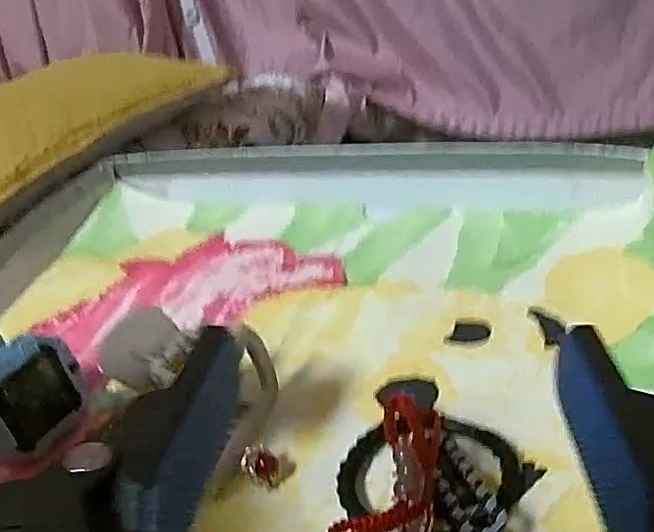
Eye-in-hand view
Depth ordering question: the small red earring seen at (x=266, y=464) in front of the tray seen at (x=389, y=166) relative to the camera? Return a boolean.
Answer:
True
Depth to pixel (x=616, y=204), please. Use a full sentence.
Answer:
Relative to the camera, pixel (x=616, y=204) sits at a depth of 0.271 m.
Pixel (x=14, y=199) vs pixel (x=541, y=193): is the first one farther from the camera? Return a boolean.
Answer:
True
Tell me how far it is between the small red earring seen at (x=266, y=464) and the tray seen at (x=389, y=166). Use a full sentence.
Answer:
The distance of the small red earring seen at (x=266, y=464) from the tray seen at (x=389, y=166) is about 0.186 m.
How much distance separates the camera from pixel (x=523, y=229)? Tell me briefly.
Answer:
Looking through the camera, pixel (x=523, y=229) is about 0.284 m away.
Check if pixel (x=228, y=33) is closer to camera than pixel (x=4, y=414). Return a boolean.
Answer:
False
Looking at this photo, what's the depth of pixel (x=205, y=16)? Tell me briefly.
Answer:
The depth at pixel (x=205, y=16) is 1.323 m.
